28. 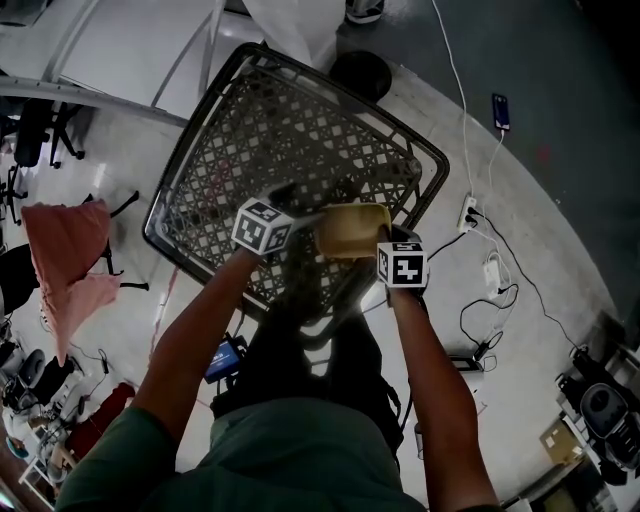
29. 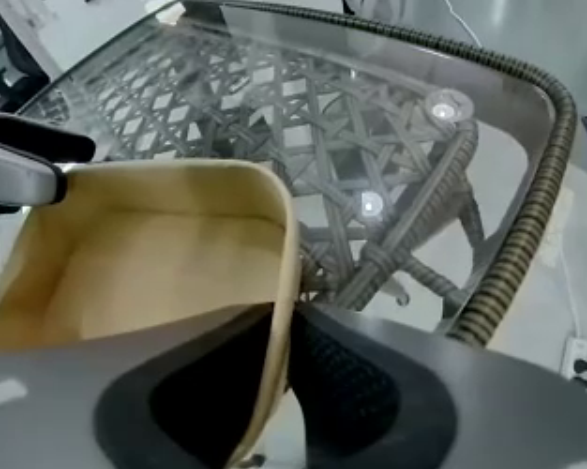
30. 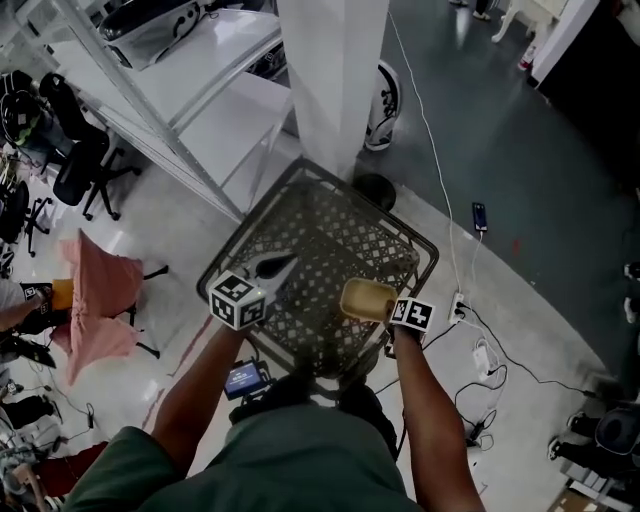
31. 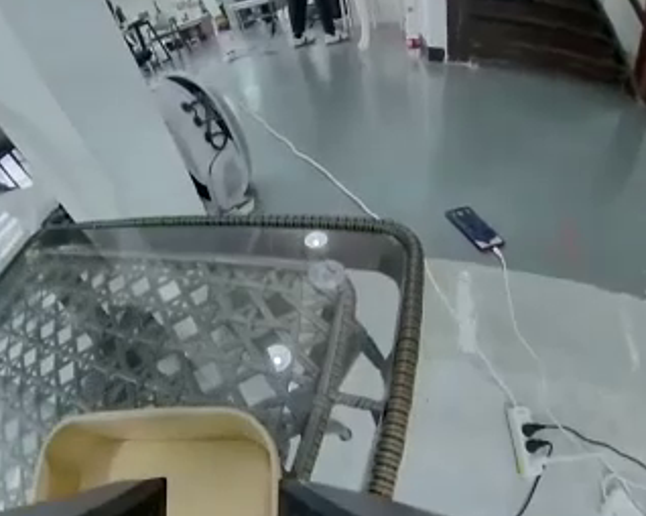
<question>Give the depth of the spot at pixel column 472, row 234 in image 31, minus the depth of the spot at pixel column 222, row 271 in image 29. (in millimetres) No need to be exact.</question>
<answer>668 millimetres</answer>
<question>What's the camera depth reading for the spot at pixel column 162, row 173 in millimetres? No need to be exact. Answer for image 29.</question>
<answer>131 millimetres</answer>
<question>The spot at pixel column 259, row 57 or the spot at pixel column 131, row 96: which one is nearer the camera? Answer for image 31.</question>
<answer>the spot at pixel column 131, row 96</answer>
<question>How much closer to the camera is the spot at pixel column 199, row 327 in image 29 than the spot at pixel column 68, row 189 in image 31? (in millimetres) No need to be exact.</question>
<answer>475 millimetres</answer>
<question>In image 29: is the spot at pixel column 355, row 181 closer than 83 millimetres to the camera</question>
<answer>no</answer>
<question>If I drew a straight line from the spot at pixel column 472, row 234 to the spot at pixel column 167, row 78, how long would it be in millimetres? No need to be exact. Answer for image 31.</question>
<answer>901 millimetres</answer>
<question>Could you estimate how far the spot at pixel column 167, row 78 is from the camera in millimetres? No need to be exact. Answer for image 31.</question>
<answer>778 millimetres</answer>
